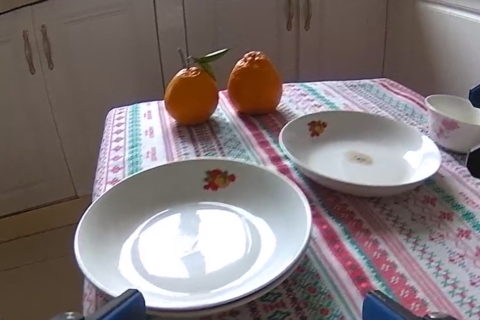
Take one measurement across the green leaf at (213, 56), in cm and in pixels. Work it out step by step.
Real span ≈ 4.5 cm
Opposite edges: (196, 62), (227, 52)
Span in pixels = sqrt((227 - 196)^2 + (62 - 52)^2) = 33 px
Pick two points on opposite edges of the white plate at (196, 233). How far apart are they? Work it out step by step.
Real span ≈ 17.7 cm
Opposite edges: (76, 259), (309, 209)
Span in pixels = sqrt((309 - 76)^2 + (259 - 209)^2) = 238 px
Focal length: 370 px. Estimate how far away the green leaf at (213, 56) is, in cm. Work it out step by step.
Distance = focal length * real span / span in pixels = 370 * 4.5 / 33 = 50.5 cm
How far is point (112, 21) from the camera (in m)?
0.93
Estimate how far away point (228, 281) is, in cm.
26.5
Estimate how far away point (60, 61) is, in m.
0.93
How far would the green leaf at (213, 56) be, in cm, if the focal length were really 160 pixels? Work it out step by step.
Distance = focal length * real span / span in pixels = 160 * 4.5 / 33 = 21.8 cm
